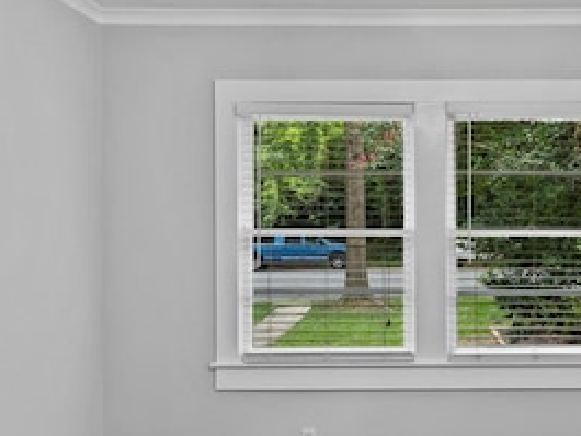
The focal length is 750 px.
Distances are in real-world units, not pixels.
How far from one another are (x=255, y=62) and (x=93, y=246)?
125cm

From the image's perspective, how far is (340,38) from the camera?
12.9 ft

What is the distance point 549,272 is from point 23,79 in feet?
8.61

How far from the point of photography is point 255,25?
13.1 feet

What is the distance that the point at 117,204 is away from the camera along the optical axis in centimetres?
413

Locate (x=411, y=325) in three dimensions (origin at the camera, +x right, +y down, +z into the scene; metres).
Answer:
(0.64, 0.57, 3.89)

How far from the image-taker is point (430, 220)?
3841mm

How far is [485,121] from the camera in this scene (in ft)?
12.5

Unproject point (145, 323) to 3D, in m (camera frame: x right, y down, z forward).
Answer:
(-0.72, 0.55, 4.10)

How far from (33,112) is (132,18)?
33.2 inches

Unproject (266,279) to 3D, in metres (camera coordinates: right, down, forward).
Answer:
(-0.11, 0.32, 4.03)

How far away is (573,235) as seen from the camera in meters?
3.71

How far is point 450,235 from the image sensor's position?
3825 millimetres

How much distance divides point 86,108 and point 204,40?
2.22 feet

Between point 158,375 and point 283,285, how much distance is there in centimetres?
79

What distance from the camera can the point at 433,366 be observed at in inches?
150

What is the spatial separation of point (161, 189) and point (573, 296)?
2.23 meters

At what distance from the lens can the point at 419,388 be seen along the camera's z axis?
12.6 feet
